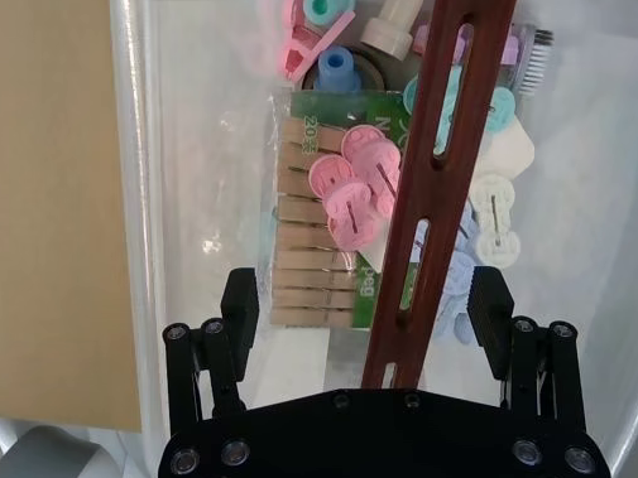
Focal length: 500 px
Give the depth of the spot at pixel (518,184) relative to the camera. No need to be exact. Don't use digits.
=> Thirty centimetres
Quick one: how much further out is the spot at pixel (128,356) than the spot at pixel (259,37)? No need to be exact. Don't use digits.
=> Seventeen centimetres
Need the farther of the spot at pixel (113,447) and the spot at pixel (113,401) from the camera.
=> The spot at pixel (113,447)
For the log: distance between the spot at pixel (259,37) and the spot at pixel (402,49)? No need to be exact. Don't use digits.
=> Eight centimetres
